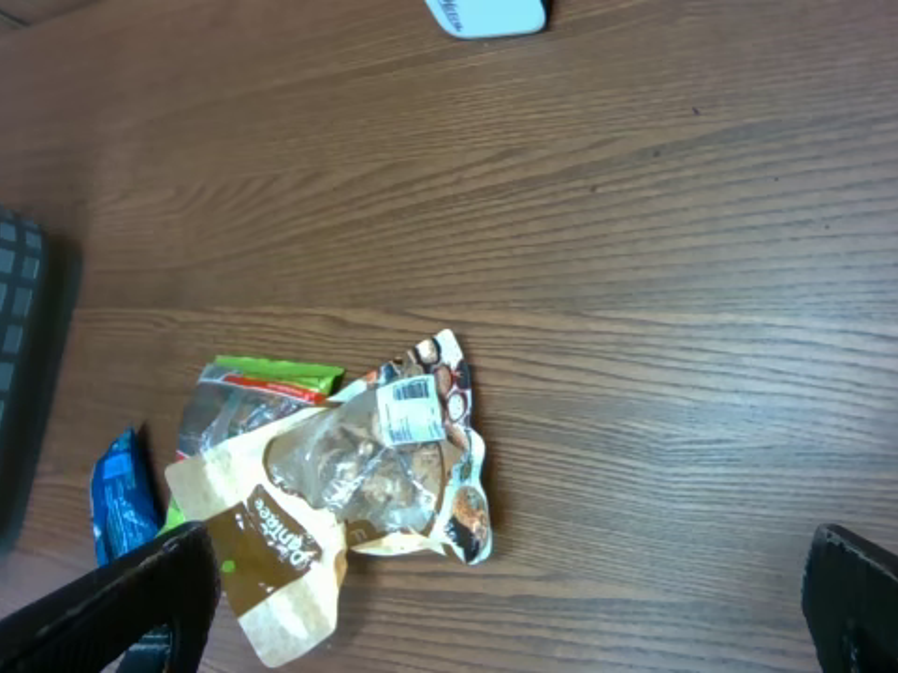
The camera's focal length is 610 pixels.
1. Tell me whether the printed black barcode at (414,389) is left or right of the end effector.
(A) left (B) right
A
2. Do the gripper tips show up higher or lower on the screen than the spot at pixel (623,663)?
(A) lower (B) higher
B
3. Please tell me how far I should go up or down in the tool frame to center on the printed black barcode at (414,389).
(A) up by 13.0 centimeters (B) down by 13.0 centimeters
B
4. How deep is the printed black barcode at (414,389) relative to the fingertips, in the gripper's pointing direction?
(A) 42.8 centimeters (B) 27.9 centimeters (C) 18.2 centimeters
B
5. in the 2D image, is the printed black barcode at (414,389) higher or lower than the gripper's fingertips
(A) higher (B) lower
A
